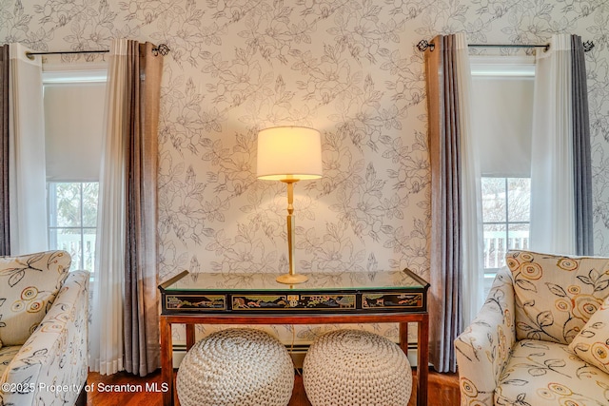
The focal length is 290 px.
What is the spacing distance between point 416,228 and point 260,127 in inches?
48.3

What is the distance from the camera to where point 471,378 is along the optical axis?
109cm

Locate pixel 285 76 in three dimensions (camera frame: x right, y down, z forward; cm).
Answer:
(-12, -83, 192)

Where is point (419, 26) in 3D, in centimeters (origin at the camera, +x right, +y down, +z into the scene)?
(75, -116, 192)

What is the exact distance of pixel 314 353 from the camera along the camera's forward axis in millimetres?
1498

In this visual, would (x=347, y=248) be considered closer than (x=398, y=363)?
No

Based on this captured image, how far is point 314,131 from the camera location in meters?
1.58

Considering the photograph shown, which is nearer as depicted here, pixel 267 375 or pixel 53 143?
pixel 267 375

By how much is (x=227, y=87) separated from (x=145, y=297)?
143cm

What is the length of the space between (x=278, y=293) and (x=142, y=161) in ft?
3.88

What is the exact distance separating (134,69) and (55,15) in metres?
0.74

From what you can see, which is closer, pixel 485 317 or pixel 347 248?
pixel 485 317

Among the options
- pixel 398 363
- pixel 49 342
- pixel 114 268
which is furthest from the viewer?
pixel 114 268

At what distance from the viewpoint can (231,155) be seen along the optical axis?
1.93m

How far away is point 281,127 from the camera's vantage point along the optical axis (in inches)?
60.0

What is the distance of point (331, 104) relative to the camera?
1.92 m

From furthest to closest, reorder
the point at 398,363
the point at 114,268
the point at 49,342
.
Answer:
the point at 114,268, the point at 398,363, the point at 49,342

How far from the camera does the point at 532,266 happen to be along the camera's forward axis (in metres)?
1.42

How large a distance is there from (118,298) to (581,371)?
2.34 metres

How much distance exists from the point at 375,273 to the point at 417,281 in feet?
0.96

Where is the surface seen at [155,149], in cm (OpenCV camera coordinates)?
(-95, -34, 187)

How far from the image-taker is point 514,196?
2.09 meters

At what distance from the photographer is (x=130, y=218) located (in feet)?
5.98
